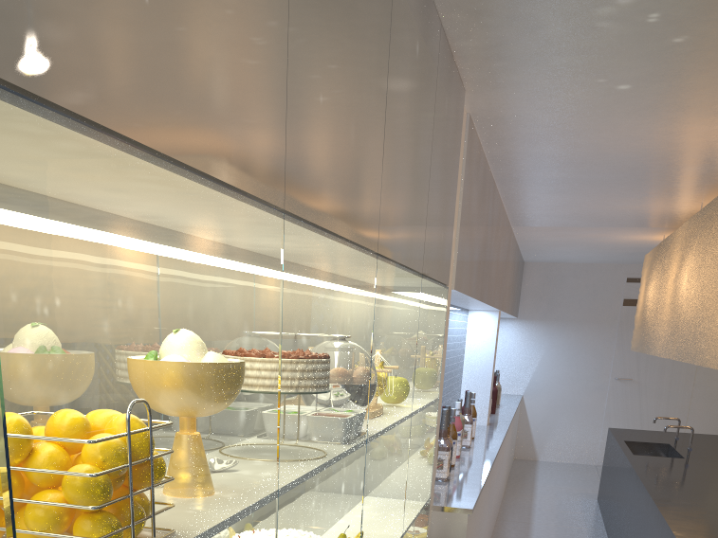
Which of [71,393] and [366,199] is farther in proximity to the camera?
[366,199]

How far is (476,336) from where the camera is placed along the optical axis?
11.4 feet

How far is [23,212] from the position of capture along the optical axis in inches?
13.0

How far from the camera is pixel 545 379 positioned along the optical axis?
5.27 metres

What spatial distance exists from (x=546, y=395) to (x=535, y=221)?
214 cm

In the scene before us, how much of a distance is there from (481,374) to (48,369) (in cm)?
322

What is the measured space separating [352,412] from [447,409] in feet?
4.15

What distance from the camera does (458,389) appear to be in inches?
133

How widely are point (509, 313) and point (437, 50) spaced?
3046 millimetres

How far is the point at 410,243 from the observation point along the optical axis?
1198 mm

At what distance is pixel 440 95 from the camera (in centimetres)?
138

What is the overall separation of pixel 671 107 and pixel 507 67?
0.41 m

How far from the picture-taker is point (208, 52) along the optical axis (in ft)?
1.69

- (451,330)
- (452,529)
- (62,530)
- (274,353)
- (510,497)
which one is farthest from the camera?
(510,497)

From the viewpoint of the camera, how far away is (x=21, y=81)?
13.3 inches

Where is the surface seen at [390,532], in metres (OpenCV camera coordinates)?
(0.05, 0.39, 1.17)

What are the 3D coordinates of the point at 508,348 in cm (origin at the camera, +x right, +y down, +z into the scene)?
(98, 50, 534)

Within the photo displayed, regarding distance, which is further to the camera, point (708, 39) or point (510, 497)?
point (510, 497)

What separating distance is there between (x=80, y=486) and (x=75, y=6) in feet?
0.64

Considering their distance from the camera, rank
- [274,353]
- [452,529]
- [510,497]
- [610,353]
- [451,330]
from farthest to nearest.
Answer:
1. [610,353]
2. [510,497]
3. [451,330]
4. [452,529]
5. [274,353]

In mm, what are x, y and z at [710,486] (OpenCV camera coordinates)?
(1123, 656, 2481)

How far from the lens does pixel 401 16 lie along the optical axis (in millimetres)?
1057

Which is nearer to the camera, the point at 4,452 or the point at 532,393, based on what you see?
the point at 4,452
